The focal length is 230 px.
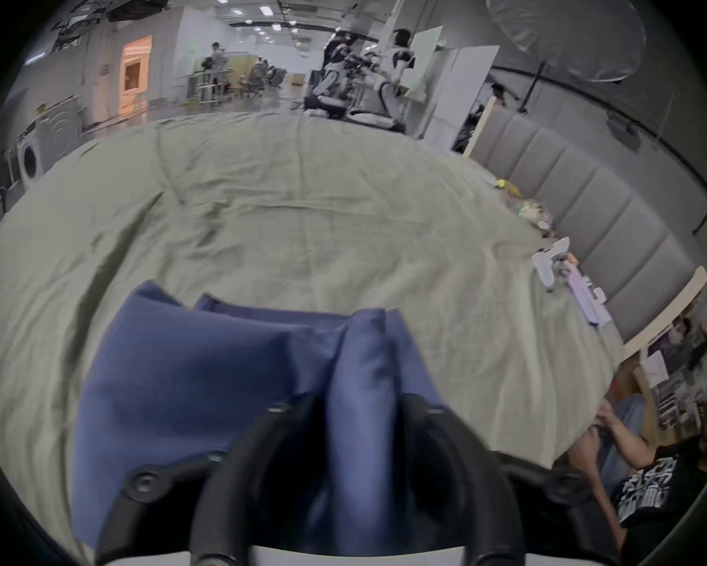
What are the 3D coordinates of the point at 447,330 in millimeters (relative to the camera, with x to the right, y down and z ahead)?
(88, 44, 203)

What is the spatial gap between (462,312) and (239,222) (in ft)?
0.831

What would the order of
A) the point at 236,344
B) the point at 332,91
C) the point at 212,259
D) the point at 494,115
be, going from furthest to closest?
the point at 332,91
the point at 494,115
the point at 212,259
the point at 236,344

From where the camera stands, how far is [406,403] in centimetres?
9.3

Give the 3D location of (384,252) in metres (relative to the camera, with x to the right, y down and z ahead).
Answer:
(0.034, -0.034, 0.254)

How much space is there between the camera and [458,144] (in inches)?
90.70

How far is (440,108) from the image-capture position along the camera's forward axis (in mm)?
2471

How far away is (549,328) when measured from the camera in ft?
0.843

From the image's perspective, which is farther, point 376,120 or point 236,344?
point 376,120

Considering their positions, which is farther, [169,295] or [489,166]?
[489,166]

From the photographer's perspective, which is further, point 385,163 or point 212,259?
point 385,163

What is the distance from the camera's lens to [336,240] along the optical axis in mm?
244

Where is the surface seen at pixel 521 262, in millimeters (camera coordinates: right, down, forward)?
(314, -42, 361)

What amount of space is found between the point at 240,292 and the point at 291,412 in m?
0.117

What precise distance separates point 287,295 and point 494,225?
0.457 metres

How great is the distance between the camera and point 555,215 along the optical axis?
1.989 ft

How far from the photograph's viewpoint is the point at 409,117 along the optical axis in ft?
11.024

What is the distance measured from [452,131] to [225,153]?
2881 millimetres

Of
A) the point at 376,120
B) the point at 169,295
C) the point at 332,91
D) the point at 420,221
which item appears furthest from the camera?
the point at 332,91

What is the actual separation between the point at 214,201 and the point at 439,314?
0.285 metres

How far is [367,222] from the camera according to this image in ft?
0.940

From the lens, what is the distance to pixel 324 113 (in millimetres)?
2791

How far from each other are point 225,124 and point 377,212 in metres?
0.571
